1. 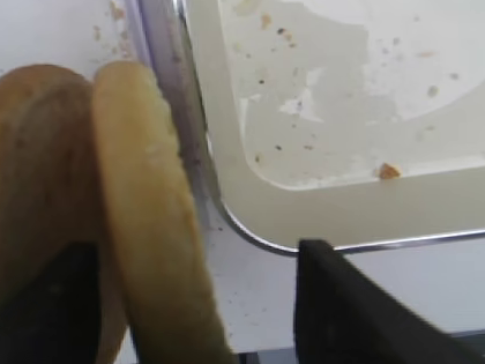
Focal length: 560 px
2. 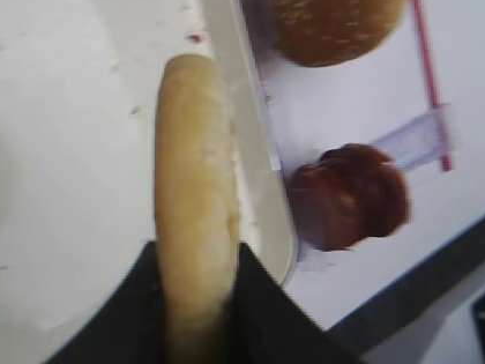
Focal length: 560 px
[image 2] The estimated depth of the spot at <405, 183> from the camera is 342 millimetres.
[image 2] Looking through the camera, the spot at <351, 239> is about 326 millimetres away.
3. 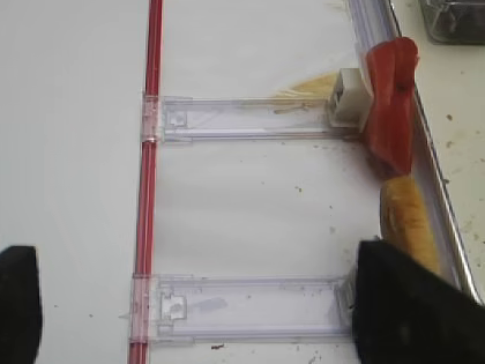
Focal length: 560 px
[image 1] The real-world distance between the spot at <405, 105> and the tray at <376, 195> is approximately 30 millimetres.
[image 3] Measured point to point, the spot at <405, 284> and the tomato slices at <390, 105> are 266 millimetres apart.
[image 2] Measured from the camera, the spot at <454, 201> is 478 millimetres away.
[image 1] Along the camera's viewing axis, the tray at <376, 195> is 191 millimetres out.
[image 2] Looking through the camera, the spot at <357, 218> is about 321 millimetres away.
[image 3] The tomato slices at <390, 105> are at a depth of 350 millimetres.
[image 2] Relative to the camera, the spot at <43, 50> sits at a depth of 272 millimetres.
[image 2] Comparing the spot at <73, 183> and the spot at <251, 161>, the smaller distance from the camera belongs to the spot at <73, 183>.
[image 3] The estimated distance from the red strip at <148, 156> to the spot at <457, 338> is 321 millimetres.
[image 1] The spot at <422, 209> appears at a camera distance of 185 millimetres.
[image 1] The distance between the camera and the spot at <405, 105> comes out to 184 millimetres.
